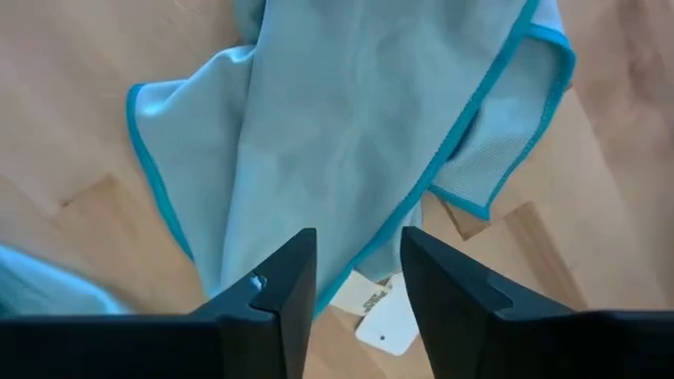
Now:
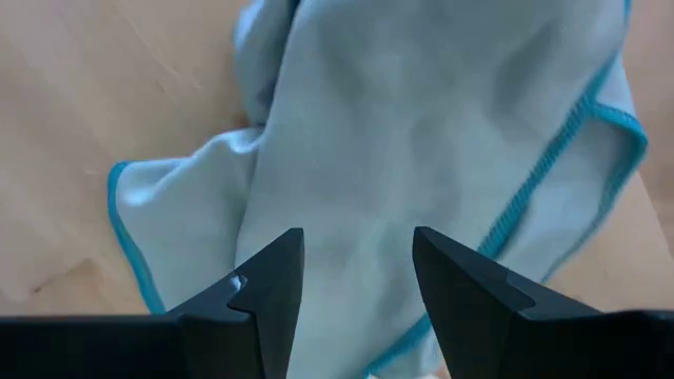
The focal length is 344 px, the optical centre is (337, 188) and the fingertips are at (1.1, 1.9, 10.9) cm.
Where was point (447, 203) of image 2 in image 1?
[408, 111]
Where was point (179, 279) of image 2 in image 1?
[188, 186]
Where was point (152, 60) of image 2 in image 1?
out of view
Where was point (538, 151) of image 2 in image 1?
[486, 65]
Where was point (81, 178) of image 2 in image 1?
[100, 101]
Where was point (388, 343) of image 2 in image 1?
[368, 237]
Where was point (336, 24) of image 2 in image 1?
out of view
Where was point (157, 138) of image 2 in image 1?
[165, 62]
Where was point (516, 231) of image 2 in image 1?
[470, 132]
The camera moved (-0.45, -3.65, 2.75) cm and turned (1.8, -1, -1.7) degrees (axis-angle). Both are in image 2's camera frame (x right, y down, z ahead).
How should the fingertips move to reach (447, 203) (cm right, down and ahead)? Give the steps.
Same point in image 1: (408, 111)
Lens distortion: small
Without the rotation = (408, 111) rotated by (-1.8, 1, 1.7) degrees = (416, 124)
Disparity in y = 124 - 203 = -79 px
Pixels from centre = 124 - 188 = -64 px
Depth = (focal length · move down - pixels from centre · move ahead) / disparity = (344 · (-3.65) - (-64) · 2.75) / (-79) = (-1255.6 - (-176)) / (-79) = -1079.6 / (-79) = 13.7 cm
Right of the camera = (x - centre x) · depth / focal length = (447 - 337) · 13.7 / 344 = 4.4 cm
Down from the camera = (y - centre y) · depth / focal length = (203 - 188) · 13.7 / 344 = 0.6 cm
From the fingertips = (right, down, depth) - fingertips = (4.4, 0.6, 13.7) - (1.1, 1.9, 10.9) = (3.3, -1.3, 2.8) cm
Between the fingers? no
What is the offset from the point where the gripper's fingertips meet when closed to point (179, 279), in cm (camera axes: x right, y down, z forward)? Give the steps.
Same point in image 1: (188, 186)
Lens distortion: small
Without the rotation = (188, 186) rotated by (-1.8, 1, 1.7) degrees = (195, 192)
Disparity in y = 192 - 279 = -87 px
Pixels from centre = 192 - 188 = 4 px
Depth = (focal length · move down - pixels from centre · move ahead) / disparity = (344 · (-3.65) - 4 · 2.75) / (-87) = (-1255.6 - 11) / (-87) = -1266.6 / (-87) = 14.6 cm
Right of the camera = (x - centre x) · depth / focal length = (179 - 337) · 14.6 / 344 = -6.7 cm
Down from the camera = (y - centre y) · depth / focal length = (279 - 188) · 14.6 / 344 = 3.9 cm
From the fingertips = (right, down, depth) - fingertips = (-6.7, 3.9, 14.6) - (1.1, 1.9, 10.9) = (-7.8, 2.0, 3.7) cm
Between the fingers? no
